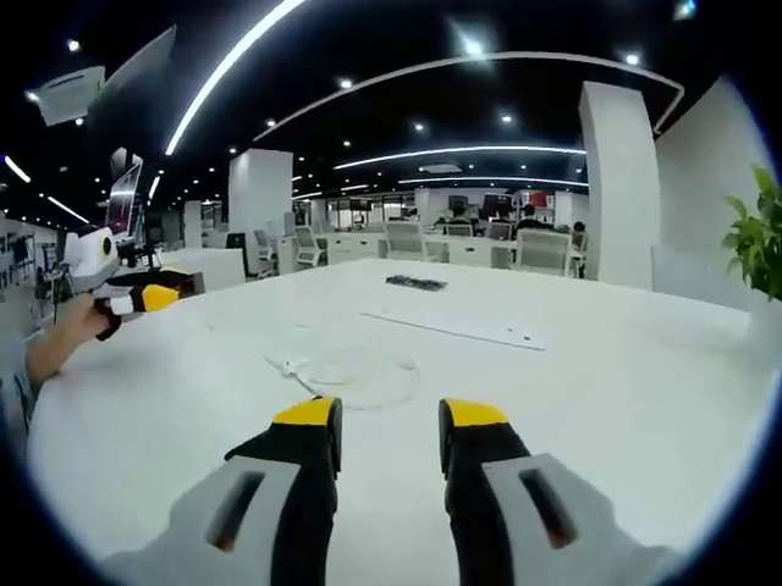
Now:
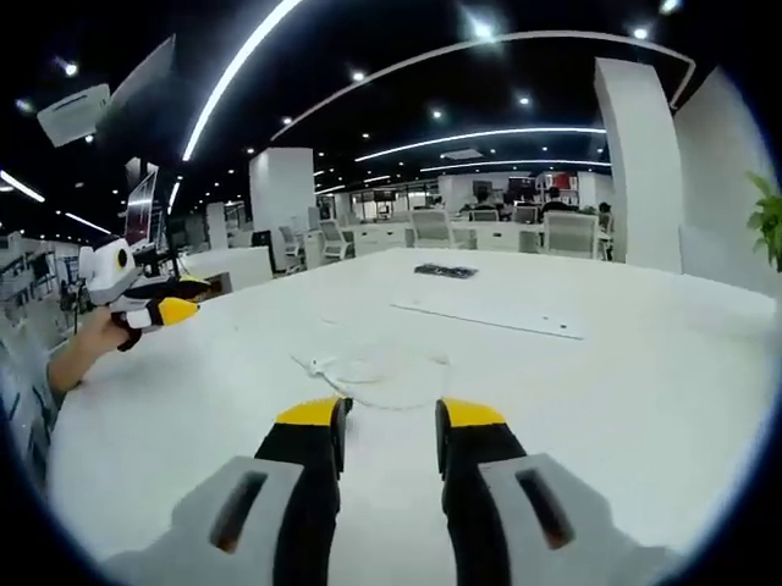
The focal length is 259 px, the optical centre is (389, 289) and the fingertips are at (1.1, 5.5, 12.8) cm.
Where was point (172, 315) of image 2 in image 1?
[155, 302]
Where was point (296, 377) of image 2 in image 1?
[270, 378]
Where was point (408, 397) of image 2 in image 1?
[377, 398]
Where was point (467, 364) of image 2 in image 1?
[434, 371]
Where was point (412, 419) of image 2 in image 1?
[385, 419]
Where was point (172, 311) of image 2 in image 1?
[155, 298]
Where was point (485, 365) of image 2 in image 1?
[451, 372]
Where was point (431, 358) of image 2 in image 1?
[399, 363]
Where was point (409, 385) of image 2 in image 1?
[378, 387]
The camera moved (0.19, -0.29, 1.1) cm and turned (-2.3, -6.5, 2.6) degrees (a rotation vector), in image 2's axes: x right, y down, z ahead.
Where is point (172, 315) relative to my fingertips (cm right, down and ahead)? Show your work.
Match in image 1: (155, 302)
Lens distortion: too large to triangulate
Depth by eye ≈ 20.8 cm
Right of the camera ≈ -23.8 cm
Down from the camera ≈ 2.8 cm
Offset = (right, down, depth) - fingertips = (-23.8, 2.8, 20.8) - (1.1, 5.5, 12.8) = (-24.9, -2.7, 8.0) cm
Between the fingers? no
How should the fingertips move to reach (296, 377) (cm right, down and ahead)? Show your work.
Match in image 1: (270, 378)
Lens distortion: too large to triangulate
Depth by eye ≈ 23.4 cm
Right of the camera ≈ -9.3 cm
Down from the camera ≈ 8.7 cm
Offset = (right, down, depth) - fingertips = (-9.3, 8.7, 23.4) - (1.1, 5.5, 12.8) = (-10.4, 3.2, 10.6) cm
Between the fingers? no
